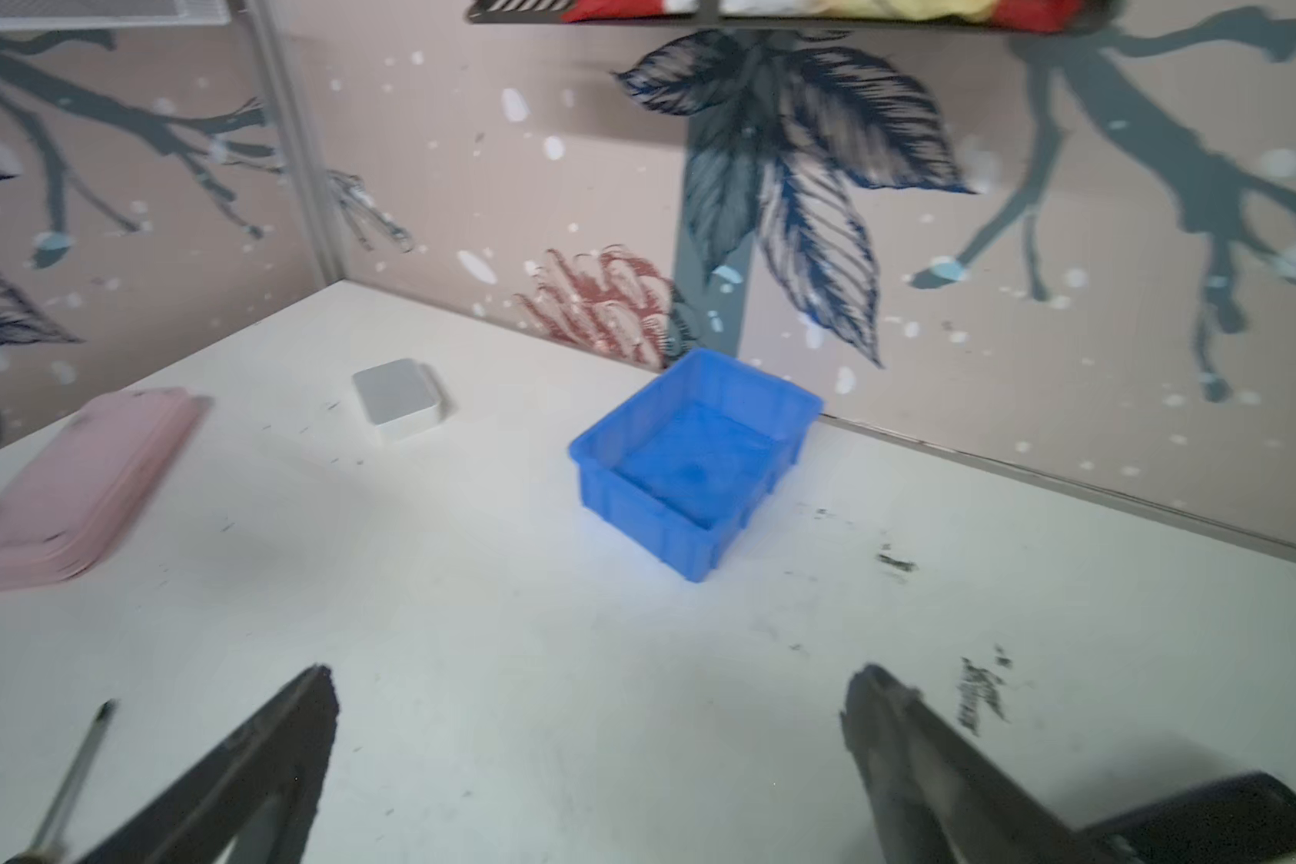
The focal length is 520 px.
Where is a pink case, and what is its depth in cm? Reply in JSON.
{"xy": [66, 506], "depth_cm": 39.9}
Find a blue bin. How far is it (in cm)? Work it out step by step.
Pixel: (686, 455)
Edges: (631, 397), (762, 498)
Size in pixels = √((762 - 631)² + (498 - 397)²) = 165 px
Actual size ≈ 13.9 cm
Distance = focal length · actual size / size in pixels = 520 · 13.9 / 165 = 43.8 cm
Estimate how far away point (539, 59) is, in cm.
53.9
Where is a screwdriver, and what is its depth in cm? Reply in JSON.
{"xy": [66, 798], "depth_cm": 28.1}
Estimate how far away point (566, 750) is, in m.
0.30
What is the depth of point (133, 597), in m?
0.37
